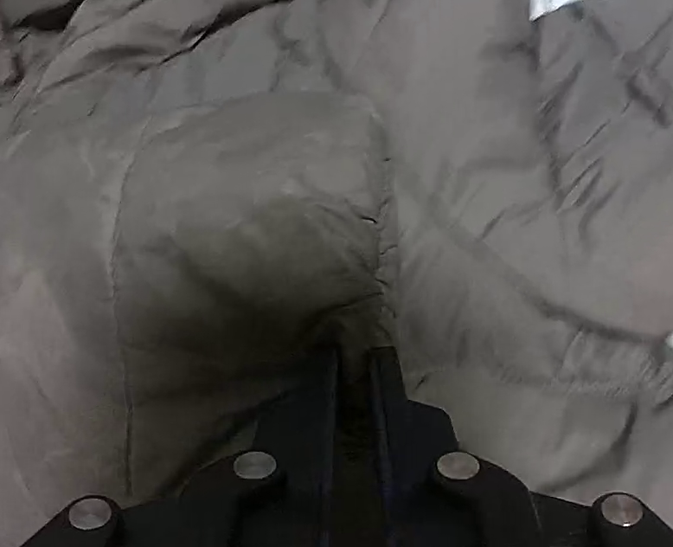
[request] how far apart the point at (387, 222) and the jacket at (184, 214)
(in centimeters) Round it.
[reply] Approximately 5 centimetres
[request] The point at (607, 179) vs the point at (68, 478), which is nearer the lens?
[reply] The point at (68, 478)
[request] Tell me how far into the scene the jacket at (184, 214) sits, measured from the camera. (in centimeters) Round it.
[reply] Approximately 13 centimetres
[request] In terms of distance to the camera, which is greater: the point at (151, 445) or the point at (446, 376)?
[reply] The point at (446, 376)
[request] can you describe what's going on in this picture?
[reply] a dark gripper with round metal pins is at the bottom of the view, up against some puffy grey-brown fabric. the fabric has stitched seams and lots of wrinkles, and it fills most of the view. there's also a small bright patch near the top right.
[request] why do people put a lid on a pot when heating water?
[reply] it keeps the heat in so the water boils faster.
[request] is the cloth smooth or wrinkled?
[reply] it's wrinkled, with creases all over.
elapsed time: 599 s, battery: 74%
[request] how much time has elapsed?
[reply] 599 seconds
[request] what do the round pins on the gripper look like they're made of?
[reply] they look like they're made of metal.
